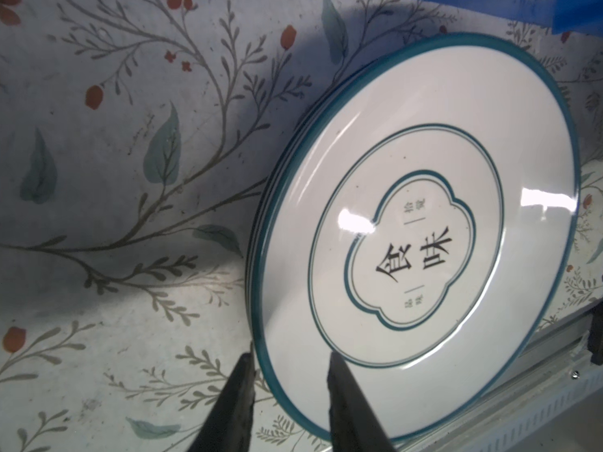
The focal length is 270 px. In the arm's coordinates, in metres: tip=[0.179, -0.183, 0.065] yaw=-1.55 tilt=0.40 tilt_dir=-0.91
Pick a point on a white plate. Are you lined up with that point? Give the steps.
White plate: at (417, 223)
Where the gripper would land: (269, 330)
Offset right in the image ≈ 0.087 m
Offset up in the image ≈ 0.031 m
Image right, in the arm's axes = (cos(yaw), sin(yaw)) = (cos(-1.55), sin(-1.55)) = (0.021, -1.000)
Image up, in the arm's axes = (-sin(yaw), cos(yaw)) = (1.000, 0.021)
Move = offset right · image right + offset up · image up = 0.087 · (0.021, -1.000) + 0.031 · (1.000, 0.021) = (0.033, -0.086) m
Target = tip + move = (0.179, -0.183) + (0.033, -0.086) = (0.212, -0.269) m
Length of the move = √(0.033² + (-0.086)²) = 0.092 m
Lined up (within 0.02 m)? 0.092 ≥ 0.02, so no
